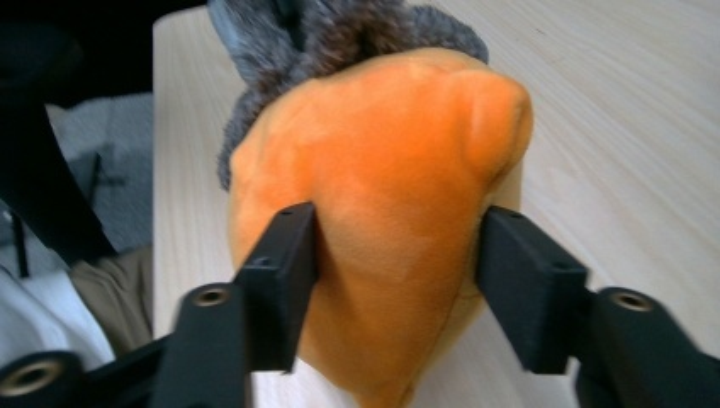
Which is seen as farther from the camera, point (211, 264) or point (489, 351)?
point (211, 264)

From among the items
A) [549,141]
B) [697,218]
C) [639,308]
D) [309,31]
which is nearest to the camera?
[639,308]

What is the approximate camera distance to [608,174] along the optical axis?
228 millimetres

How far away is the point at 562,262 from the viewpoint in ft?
0.23

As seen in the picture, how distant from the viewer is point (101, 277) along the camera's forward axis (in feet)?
1.00

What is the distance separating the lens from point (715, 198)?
210 millimetres

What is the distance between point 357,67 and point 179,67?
0.987 feet

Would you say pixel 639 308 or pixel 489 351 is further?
pixel 489 351

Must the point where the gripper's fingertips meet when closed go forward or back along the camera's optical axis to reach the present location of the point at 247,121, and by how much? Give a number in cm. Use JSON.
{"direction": "forward", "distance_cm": 2.7}

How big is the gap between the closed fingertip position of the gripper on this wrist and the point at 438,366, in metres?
0.09

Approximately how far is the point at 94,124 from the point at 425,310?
170.1cm

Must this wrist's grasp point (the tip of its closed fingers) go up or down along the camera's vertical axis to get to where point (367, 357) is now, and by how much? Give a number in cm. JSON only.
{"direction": "down", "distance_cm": 3.4}

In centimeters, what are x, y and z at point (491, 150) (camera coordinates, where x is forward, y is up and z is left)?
(8.4, 1.2, -3.0)

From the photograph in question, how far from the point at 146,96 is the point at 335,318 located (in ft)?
5.55

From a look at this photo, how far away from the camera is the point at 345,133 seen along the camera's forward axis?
91mm

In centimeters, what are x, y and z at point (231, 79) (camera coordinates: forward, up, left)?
(32.9, 11.1, 11.4)

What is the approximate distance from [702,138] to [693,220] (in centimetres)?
7.2

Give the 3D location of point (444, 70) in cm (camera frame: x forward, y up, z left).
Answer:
(8.8, 3.2, -2.0)

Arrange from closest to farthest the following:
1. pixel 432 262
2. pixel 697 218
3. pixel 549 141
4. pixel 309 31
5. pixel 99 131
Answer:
pixel 432 262, pixel 309 31, pixel 697 218, pixel 549 141, pixel 99 131

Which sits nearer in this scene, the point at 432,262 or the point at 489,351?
the point at 432,262

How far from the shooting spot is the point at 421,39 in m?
0.13

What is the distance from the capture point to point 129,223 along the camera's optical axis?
3.608 ft

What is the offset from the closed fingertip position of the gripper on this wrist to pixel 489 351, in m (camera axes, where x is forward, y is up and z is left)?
(0.059, -0.062, -0.052)

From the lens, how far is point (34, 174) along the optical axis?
36.0 centimetres

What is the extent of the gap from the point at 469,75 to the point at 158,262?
0.21 meters

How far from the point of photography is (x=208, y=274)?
21.0 centimetres

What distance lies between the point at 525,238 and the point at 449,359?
114 mm
